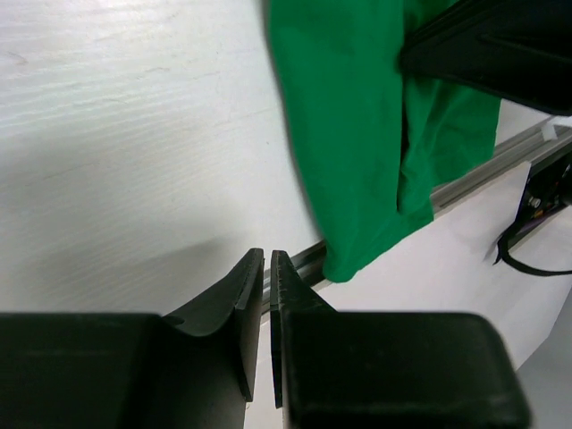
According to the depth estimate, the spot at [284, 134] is 17.5 cm from the camera.
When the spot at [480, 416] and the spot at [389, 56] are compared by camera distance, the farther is the spot at [389, 56].
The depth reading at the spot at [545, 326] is 81.9 cm.
